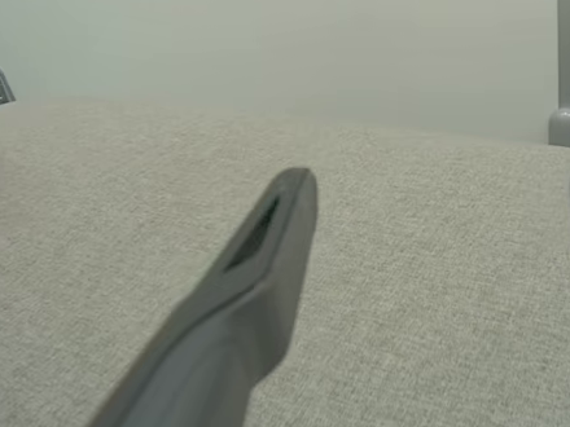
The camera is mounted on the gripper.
Is pixel (143, 188) less than 0.2 meters away from where the picture was taken? (Y/N)
N
i need the depth for pixel (42, 174)
0.466 meters
If you measured from the camera, would pixel (548, 127) or pixel (516, 249) be closer?
pixel (516, 249)
How far from the camera would you say pixel (45, 378) is?
0.295 meters
Tell me if pixel (397, 216) is beyond 0.6 meters from the camera. (Y/N)
N
